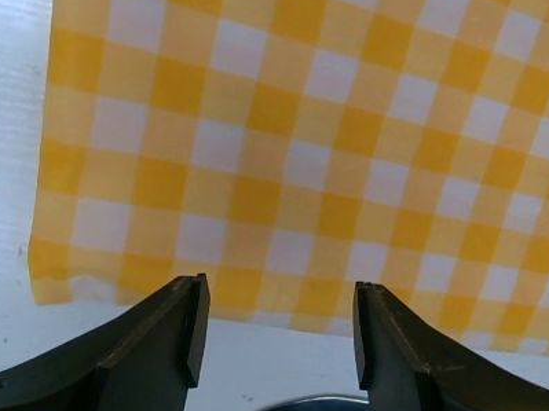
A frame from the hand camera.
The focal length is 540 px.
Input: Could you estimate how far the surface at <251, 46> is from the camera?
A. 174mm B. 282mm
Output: B
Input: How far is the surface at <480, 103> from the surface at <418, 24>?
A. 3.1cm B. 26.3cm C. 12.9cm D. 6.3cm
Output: D
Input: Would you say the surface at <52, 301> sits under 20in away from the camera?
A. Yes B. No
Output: A
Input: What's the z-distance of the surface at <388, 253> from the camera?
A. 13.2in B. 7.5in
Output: A
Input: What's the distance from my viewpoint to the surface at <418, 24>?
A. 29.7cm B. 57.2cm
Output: A
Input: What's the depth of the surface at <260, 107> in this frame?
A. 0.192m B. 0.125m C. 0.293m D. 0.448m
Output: C
